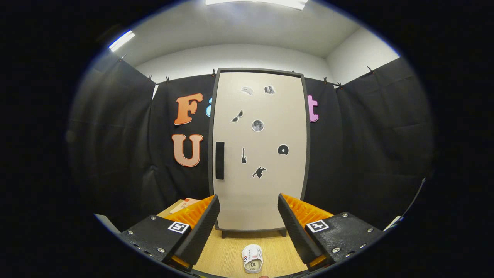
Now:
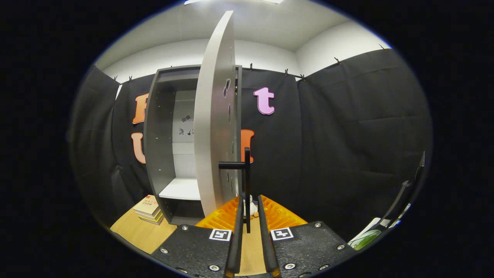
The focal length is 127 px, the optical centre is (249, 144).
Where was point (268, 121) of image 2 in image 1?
[313, 128]
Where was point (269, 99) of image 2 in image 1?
[313, 106]
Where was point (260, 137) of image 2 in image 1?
hidden
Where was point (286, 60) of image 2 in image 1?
[319, 67]
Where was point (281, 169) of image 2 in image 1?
[323, 174]
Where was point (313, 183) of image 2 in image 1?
[349, 188]
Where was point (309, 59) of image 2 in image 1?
[341, 67]
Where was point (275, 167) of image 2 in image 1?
[318, 171]
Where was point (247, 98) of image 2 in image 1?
hidden
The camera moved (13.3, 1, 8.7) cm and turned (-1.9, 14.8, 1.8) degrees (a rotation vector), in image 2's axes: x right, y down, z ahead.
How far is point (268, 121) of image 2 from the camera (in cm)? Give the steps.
Same point in image 1: (313, 128)
Lens distortion: too large to triangulate
Depth ≈ 104.4 cm
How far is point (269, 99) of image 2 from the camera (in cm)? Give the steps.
Same point in image 1: (313, 106)
Lens distortion: too large to triangulate
Depth ≈ 105.1 cm
